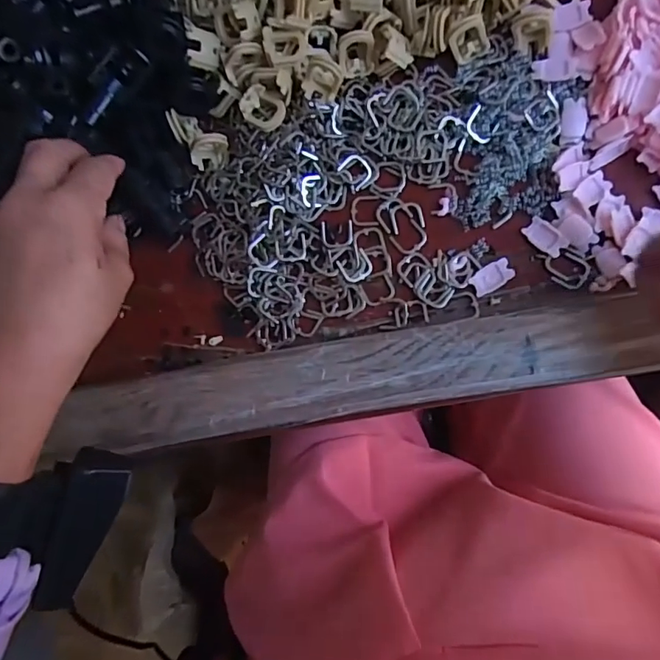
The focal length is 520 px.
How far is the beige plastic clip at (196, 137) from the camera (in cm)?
32.3
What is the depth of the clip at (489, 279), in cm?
29.4
